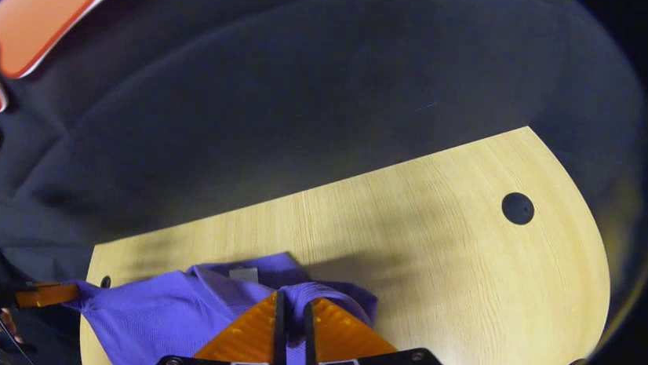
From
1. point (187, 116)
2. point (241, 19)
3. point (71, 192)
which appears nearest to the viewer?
point (241, 19)

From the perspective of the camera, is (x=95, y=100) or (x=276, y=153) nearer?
(x=95, y=100)

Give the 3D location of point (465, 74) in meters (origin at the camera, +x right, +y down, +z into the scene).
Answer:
(0.154, -0.127, 0.211)

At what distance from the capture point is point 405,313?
24.9cm

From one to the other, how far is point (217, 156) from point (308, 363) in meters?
0.252

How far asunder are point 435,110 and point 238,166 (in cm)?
24.8

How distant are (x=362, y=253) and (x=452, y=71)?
27.0cm

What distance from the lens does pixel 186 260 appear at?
392mm

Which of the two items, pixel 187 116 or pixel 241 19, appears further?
pixel 187 116

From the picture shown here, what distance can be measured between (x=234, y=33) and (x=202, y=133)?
4.83 inches

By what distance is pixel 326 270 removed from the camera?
0.318 metres

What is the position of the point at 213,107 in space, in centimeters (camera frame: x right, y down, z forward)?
(-9.3, -7.6, 19.5)

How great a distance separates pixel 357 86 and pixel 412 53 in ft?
0.206

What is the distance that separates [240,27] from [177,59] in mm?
52

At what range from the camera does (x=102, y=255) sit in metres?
0.460

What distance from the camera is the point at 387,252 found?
31.2 cm

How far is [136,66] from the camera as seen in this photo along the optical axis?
12.8 cm

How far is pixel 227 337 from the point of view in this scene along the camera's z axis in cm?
7.9

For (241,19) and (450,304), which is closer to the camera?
(241,19)

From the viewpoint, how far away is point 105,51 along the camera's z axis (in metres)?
0.102

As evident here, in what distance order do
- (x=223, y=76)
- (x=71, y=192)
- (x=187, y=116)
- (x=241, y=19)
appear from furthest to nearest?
1. (x=71, y=192)
2. (x=187, y=116)
3. (x=223, y=76)
4. (x=241, y=19)

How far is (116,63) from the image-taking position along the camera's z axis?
0.381ft

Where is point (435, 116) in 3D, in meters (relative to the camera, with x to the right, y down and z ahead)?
(0.138, -0.090, 0.276)
